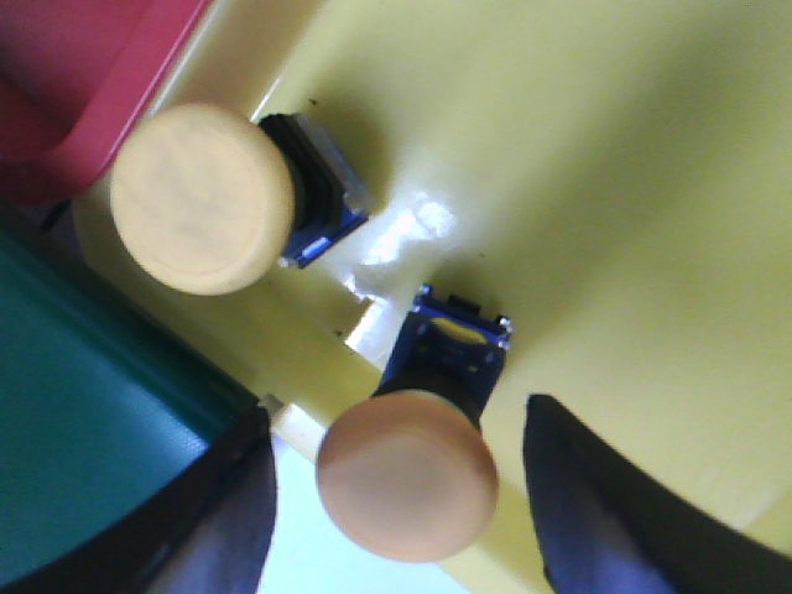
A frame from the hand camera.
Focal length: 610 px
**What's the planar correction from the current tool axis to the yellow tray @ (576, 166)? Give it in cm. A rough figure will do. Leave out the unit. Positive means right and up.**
[5, 4]

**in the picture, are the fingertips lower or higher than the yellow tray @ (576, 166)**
lower

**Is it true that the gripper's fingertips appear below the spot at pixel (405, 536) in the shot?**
no

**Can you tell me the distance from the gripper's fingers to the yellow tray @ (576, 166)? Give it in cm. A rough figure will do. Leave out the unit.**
11

